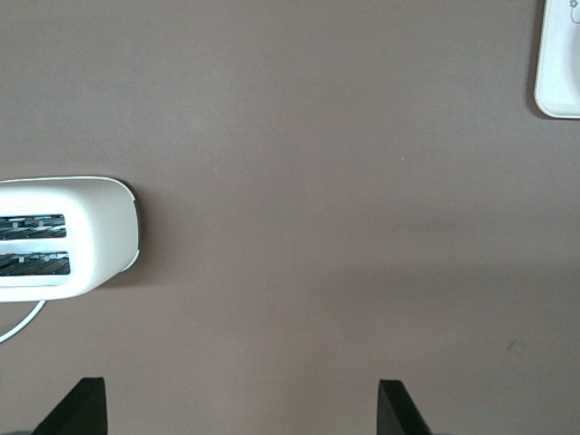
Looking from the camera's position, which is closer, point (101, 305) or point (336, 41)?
point (336, 41)

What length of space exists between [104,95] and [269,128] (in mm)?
231

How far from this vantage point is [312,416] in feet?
2.26

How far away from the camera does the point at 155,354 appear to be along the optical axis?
0.67 meters

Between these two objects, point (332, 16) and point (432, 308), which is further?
point (432, 308)

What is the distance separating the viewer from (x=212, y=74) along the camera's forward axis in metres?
0.62

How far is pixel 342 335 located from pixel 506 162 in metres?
0.33

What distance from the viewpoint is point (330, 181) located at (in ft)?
2.12

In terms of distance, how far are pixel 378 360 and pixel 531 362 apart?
0.741ft

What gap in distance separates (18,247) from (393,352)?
51.6 cm

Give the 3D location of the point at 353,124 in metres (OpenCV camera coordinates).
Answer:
(0.085, -0.126, 0.635)

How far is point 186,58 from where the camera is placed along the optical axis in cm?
62.1

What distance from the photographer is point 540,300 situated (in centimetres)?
67.1

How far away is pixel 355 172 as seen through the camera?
64.4cm

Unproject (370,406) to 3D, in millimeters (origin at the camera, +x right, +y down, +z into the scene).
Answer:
(121, 285, 689)

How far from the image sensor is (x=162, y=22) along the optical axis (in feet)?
2.01

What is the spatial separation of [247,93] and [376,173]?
8.19 inches

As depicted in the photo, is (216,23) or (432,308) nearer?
(216,23)

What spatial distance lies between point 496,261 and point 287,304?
302 mm

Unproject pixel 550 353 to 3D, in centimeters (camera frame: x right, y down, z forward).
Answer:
(38.2, 19.9, 68.1)

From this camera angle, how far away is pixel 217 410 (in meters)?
0.69
